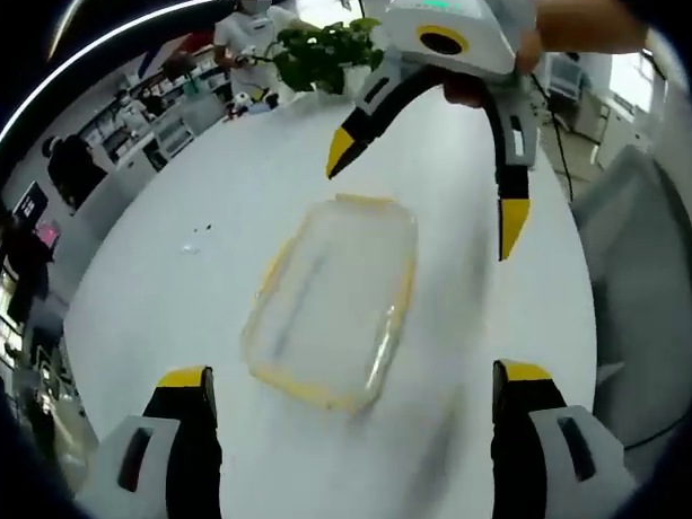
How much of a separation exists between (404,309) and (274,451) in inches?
7.63

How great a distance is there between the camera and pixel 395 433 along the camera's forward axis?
16.3 cm

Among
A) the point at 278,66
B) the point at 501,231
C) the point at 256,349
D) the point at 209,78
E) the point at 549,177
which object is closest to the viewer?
the point at 501,231

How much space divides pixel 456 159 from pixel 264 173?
1.184 ft

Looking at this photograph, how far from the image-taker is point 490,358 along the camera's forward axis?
0.182 metres

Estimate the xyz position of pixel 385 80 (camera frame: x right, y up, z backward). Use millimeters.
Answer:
(29, 137, -144)

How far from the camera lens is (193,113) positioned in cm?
177.2

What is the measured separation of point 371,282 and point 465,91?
0.204m

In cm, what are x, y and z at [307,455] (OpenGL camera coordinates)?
(-3.6, -17.6, -16.1)

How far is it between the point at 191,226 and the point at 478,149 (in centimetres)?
56.7

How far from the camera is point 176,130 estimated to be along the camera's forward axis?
5.817 feet

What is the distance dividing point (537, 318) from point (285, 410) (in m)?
0.274

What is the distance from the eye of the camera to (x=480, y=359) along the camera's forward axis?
7.26 inches

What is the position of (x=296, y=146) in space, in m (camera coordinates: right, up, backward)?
(-0.110, 0.248, -0.476)

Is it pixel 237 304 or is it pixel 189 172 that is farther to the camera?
pixel 189 172

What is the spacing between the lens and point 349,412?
181mm

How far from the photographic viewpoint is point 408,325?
0.220m

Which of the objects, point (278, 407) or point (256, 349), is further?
point (256, 349)

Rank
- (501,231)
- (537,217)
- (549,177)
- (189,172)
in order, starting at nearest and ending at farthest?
(501,231)
(537,217)
(549,177)
(189,172)

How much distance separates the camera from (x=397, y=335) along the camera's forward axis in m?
0.216

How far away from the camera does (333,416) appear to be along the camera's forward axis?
0.594 feet

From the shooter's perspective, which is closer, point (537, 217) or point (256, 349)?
point (256, 349)

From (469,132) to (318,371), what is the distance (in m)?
0.521
